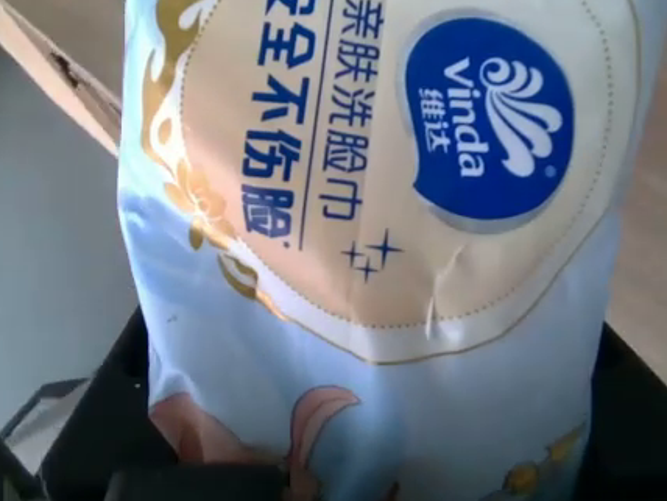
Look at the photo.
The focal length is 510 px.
As far as I can tell, the spot at (88, 58) is 0.5m from the camera.
As far as I can tell, the spot at (33, 228) is 1.2m from the camera.
As far as I can tell, the spot at (84, 239) is 1.2m from the camera.
As far as I can tell, the spot at (19, 203) is 1.3m from the camera.
As far as I can tell, the spot at (53, 230) is 1.2m from the camera.
